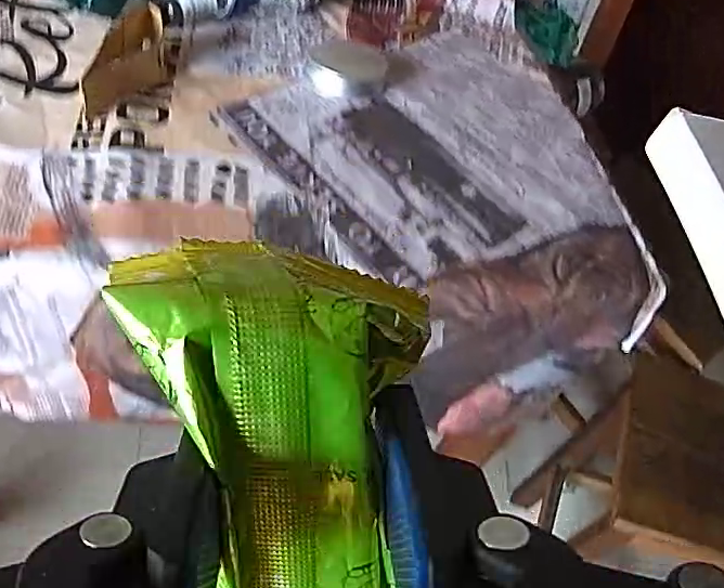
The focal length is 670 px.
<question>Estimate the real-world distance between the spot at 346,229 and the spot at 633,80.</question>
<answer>192.5 centimetres</answer>
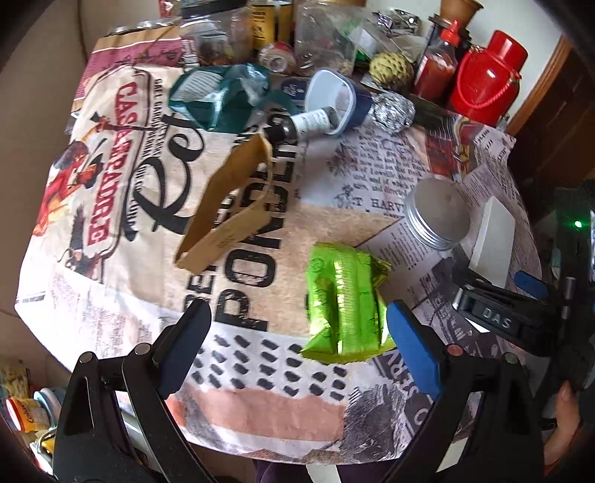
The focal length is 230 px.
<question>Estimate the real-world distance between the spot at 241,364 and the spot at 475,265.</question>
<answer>21.7 centimetres</answer>
